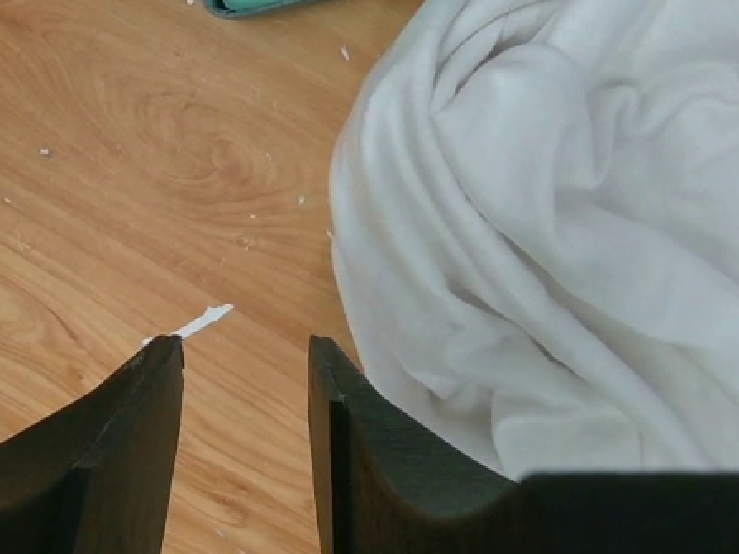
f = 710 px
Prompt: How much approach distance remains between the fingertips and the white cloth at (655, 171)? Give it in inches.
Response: It's 2.3 in.

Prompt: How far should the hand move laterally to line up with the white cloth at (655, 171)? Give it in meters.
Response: My estimate is 0.108 m to the right.

